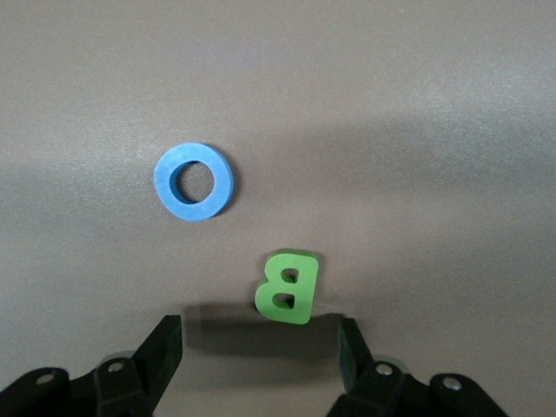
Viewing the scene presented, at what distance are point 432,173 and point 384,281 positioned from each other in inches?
2.00

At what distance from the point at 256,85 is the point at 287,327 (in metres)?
0.108

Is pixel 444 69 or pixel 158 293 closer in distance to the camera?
pixel 444 69

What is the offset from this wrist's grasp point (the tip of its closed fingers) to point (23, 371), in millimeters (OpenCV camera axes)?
(-118, 17, 2)

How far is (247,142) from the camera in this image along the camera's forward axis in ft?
0.470

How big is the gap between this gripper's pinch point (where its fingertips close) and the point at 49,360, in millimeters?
104

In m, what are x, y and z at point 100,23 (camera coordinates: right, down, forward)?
(-0.075, -0.079, 0.139)

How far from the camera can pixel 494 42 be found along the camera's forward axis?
0.132 metres

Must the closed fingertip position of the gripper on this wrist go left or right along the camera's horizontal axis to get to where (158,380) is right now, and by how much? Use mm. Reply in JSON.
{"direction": "left", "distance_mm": 36}

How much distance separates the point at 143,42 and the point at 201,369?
0.490ft

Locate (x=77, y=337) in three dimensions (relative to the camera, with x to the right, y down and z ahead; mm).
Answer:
(-99, 61, 162)

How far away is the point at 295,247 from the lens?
0.149 m

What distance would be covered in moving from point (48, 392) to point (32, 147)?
10.6 centimetres

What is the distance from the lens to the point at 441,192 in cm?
14.2

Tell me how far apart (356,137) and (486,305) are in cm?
9.4

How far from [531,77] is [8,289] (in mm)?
250

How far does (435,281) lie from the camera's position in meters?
0.148

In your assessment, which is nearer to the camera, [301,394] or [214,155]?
[214,155]

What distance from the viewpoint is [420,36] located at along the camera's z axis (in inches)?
5.25

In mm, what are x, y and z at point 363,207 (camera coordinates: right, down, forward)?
(36, -2, 145)

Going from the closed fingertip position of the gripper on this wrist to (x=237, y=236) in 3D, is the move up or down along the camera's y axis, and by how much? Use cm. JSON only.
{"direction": "up", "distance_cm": 5.1}

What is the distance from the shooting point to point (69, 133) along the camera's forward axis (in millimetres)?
147

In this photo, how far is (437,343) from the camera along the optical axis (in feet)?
0.501

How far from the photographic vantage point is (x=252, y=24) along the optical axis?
136 millimetres
